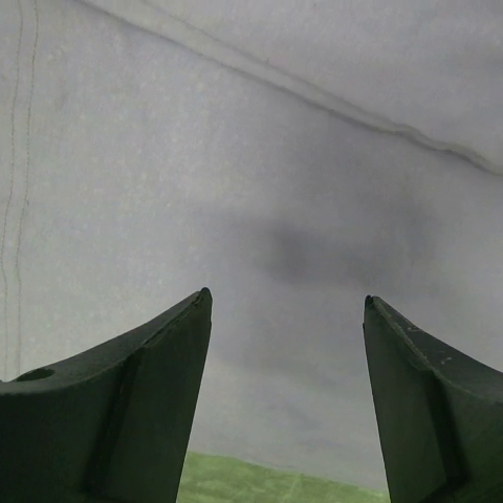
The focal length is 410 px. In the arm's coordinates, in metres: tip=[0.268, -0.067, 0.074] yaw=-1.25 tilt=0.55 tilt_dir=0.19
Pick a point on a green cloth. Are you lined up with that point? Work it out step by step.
Green cloth: at (213, 479)
Going straight down, the gripper lands at: (282, 247)
Gap right in the picture ≈ -0.048 m
Gap up in the picture ≈ -0.162 m
Picture right, in the arm's axes = (cos(yaw), sin(yaw)) = (cos(-1.25), sin(-1.25)) = (0.315, -0.949)
Picture up, in the arm's axes = (-sin(yaw), cos(yaw)) = (0.949, 0.315)
Move = gap right * picture right + gap up * picture up = -0.048 * (0.315, -0.949) + (-0.162) * (0.949, 0.315) = (-0.169, -0.005) m
New position = tip + move = (0.268, -0.067) + (-0.169, -0.005) = (0.099, -0.072) m
Distance to move = sqrt((-0.169)^2 + (-0.005)^2) = 0.169 m
Lined up (within 0.02 m)? 0.169 >= 0.02, so no
